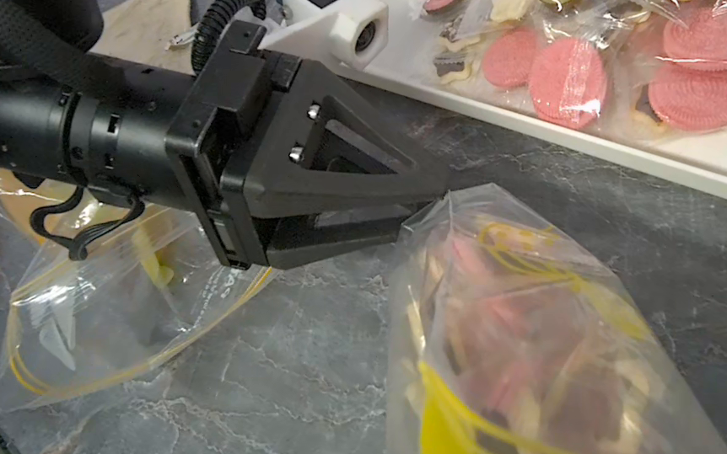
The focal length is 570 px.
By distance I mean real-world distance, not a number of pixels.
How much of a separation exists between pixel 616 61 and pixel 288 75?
17.1 centimetres

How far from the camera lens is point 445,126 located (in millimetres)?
349

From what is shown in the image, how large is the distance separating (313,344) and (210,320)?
78mm

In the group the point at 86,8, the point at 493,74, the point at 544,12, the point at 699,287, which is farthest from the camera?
the point at 493,74

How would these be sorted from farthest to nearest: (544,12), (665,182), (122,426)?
(122,426) → (544,12) → (665,182)

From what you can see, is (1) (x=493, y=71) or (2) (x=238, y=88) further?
(1) (x=493, y=71)

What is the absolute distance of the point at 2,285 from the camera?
49.5cm

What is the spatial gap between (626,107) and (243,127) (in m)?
0.191

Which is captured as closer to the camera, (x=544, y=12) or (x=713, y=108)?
(x=713, y=108)

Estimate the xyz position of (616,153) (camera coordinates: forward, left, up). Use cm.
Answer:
(26.3, -12.6, 3.4)

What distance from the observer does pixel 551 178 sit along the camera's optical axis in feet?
0.979

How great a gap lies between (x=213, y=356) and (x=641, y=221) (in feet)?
0.818

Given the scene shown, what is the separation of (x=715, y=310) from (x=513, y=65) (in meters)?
0.161

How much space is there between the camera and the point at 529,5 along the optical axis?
0.303 metres

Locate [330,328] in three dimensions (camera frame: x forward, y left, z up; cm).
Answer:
(33.0, 1.5, -4.9)

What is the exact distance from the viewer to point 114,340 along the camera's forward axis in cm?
40.4

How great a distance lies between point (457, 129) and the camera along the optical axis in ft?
1.127

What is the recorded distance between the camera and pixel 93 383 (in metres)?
0.400

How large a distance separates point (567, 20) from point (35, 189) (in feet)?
0.851

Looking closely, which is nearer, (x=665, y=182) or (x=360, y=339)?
(x=665, y=182)

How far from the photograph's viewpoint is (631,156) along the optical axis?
0.846ft

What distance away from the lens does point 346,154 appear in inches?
8.98

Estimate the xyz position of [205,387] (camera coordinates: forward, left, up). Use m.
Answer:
(0.357, 0.084, -0.080)
